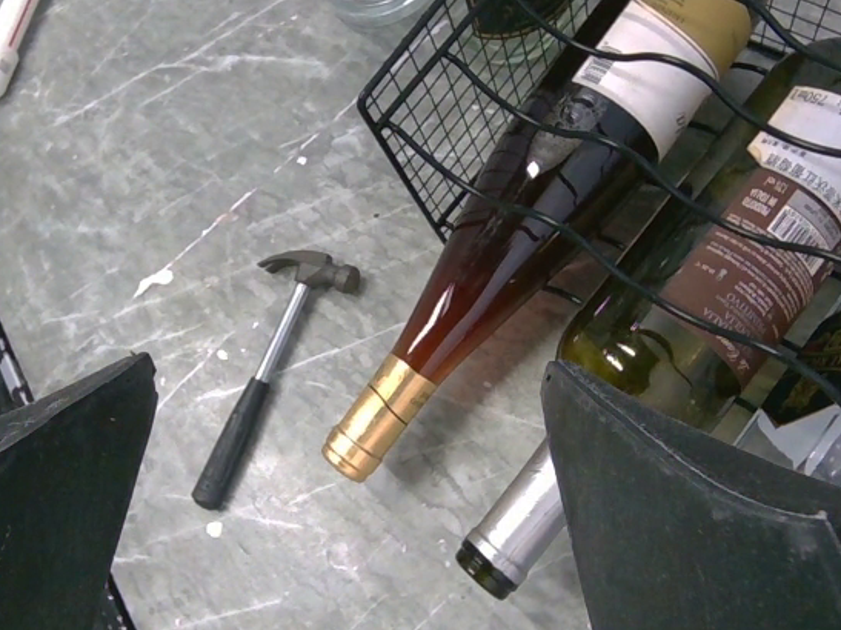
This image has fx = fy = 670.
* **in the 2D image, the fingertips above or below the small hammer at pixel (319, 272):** below
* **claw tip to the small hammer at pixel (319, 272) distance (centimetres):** 26.4
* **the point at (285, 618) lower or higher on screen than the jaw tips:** lower
